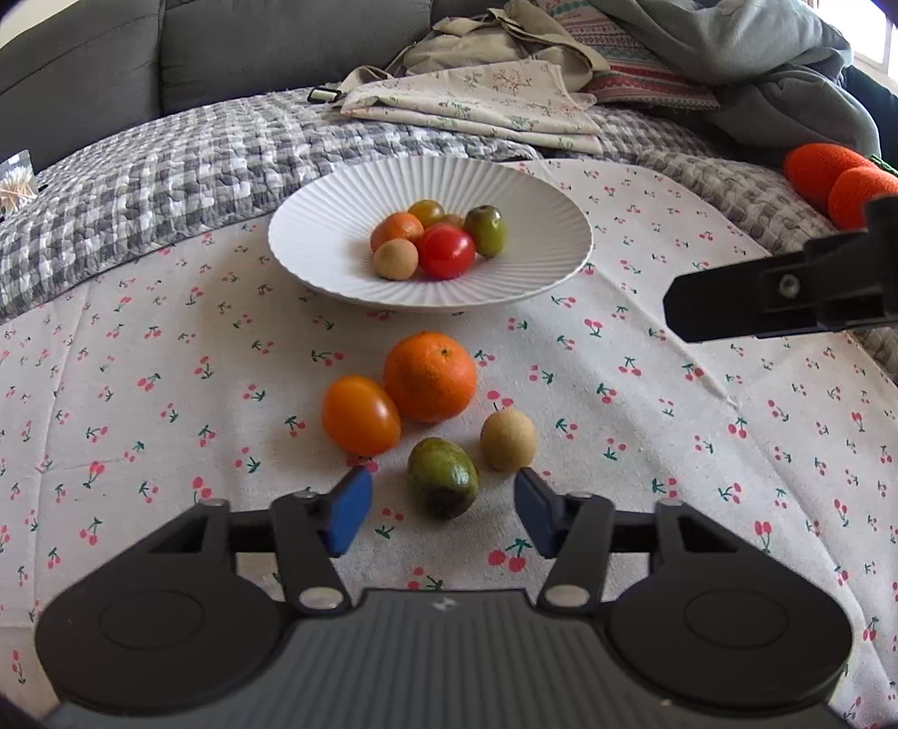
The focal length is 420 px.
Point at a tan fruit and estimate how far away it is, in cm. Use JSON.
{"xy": [508, 439], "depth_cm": 17.3}
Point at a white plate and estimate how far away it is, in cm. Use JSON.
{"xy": [337, 225], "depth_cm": 28.3}
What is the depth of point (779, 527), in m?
0.153
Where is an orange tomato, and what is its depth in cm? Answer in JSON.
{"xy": [361, 415], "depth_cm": 17.4}
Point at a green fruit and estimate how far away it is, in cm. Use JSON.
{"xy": [444, 477], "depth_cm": 15.8}
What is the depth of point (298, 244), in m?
0.246
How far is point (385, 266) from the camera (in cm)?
24.3
